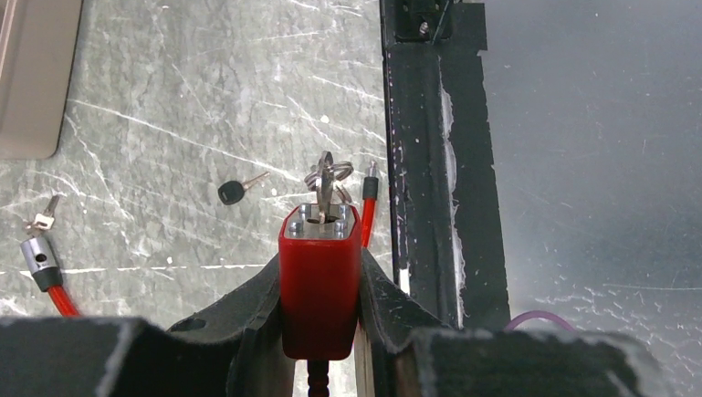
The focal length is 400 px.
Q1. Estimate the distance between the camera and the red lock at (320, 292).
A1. ~0.087 m.

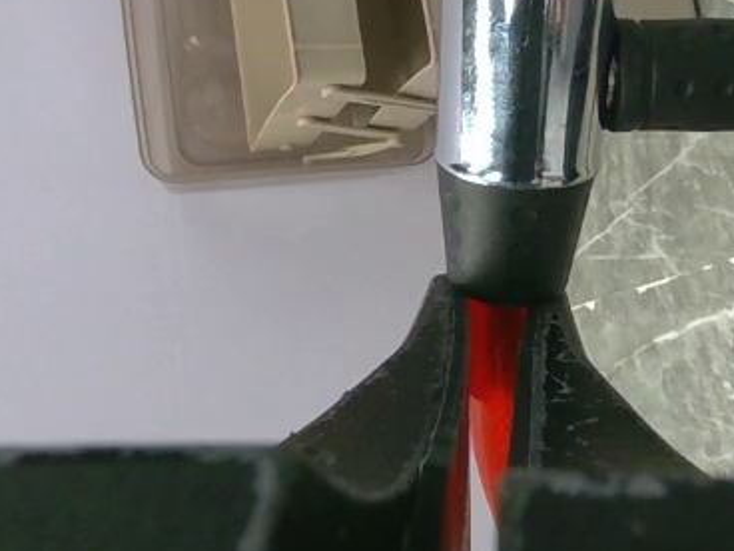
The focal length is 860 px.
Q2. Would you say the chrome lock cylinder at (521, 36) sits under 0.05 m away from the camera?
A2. No.

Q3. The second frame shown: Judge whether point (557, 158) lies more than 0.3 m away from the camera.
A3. No.

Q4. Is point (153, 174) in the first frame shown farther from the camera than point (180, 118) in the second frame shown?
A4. No.

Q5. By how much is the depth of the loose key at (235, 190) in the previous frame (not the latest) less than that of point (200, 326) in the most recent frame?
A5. 0.260 m.

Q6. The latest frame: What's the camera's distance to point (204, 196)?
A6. ~0.735 m.

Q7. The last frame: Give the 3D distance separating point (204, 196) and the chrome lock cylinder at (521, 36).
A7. ~0.646 m.

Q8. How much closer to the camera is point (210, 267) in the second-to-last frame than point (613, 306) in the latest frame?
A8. 0.225 m.

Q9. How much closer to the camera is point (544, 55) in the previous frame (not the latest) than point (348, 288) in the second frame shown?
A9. 0.268 m.

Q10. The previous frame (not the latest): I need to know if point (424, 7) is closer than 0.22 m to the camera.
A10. No.

